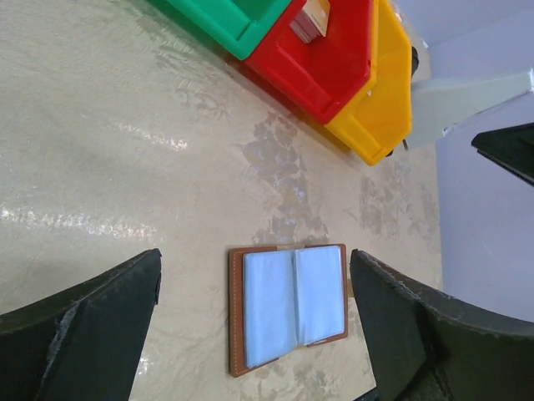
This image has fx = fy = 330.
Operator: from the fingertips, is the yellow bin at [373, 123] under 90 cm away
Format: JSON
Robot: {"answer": true}
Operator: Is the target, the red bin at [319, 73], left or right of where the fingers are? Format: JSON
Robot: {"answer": "right"}
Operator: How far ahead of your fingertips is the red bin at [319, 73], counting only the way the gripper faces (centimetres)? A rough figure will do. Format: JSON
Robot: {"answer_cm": 27}
